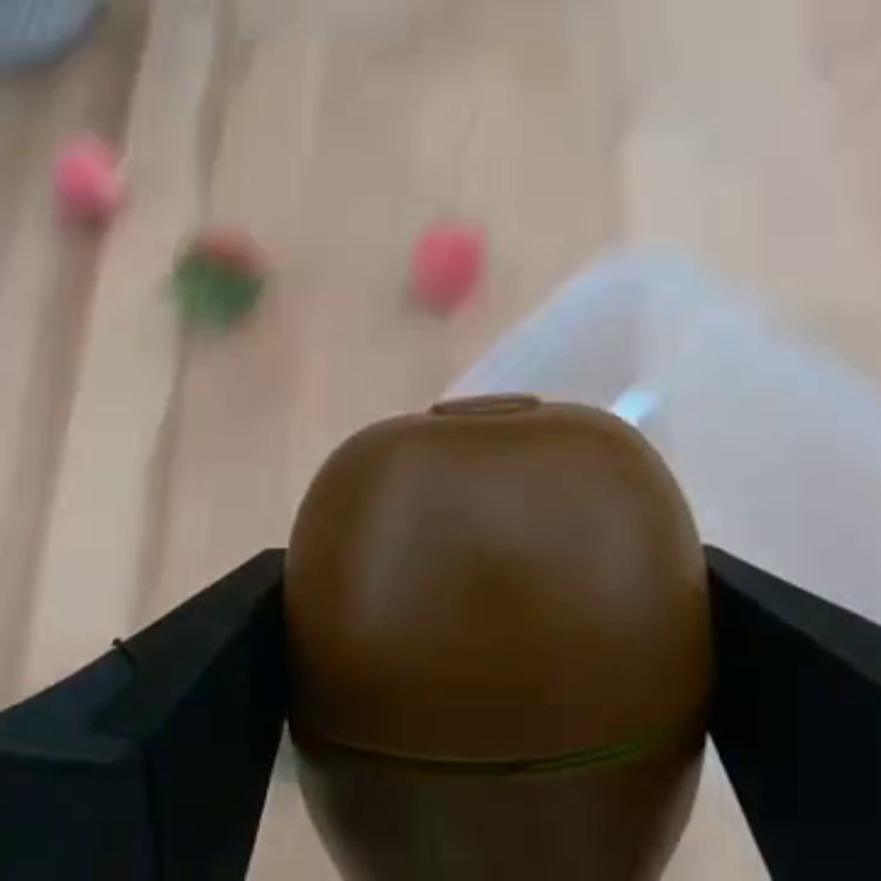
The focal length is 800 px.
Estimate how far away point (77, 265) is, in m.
0.355
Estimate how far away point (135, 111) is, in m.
0.388
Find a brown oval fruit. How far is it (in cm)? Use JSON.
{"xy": [500, 603], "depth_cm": 7.7}
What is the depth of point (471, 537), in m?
0.080
